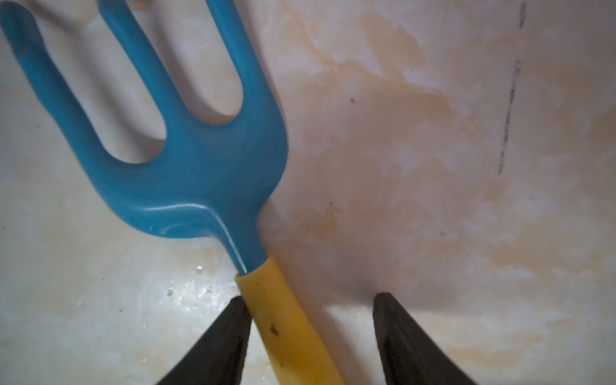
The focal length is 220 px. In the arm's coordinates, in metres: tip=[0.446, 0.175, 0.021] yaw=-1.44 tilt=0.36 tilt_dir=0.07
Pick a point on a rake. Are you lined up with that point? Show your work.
Rake: at (200, 173)
Where the gripper would land: (310, 313)
Offset right in the image ~ -0.043 m
Offset up in the image ~ 0.057 m
Image right, in the arm's axes = (cos(yaw), sin(yaw)) = (cos(-1.44), sin(-1.44)) = (0.130, -0.991)
Image up, in the arm's axes = (-sin(yaw), cos(yaw)) = (0.991, 0.130)
Move = offset right * image right + offset up * image up = -0.043 * (0.130, -0.991) + 0.057 * (0.991, 0.130) = (0.051, 0.050) m
Target = tip + move = (0.446, 0.175) + (0.051, 0.050) = (0.497, 0.225) m
Distance to move = sqrt(0.051**2 + 0.050**2) = 0.071 m
Lined up (within 0.02 m)? 0.071 >= 0.02, so no
